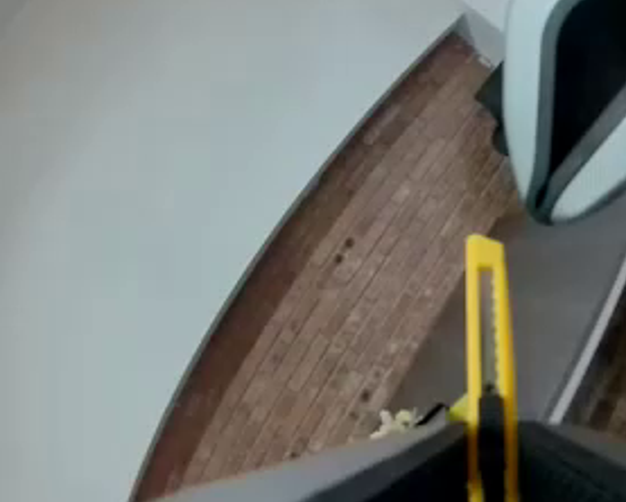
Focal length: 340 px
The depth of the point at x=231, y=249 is 1.21 m.
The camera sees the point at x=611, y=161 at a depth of 0.08 m.
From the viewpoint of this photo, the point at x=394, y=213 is 1.32 m away.
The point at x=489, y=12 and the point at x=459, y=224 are 0.95 m apart.
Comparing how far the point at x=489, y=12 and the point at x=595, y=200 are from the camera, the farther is the point at x=489, y=12.
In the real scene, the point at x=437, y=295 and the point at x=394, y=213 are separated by 0.37 m, point to point.
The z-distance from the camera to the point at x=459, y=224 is 1.30 m.
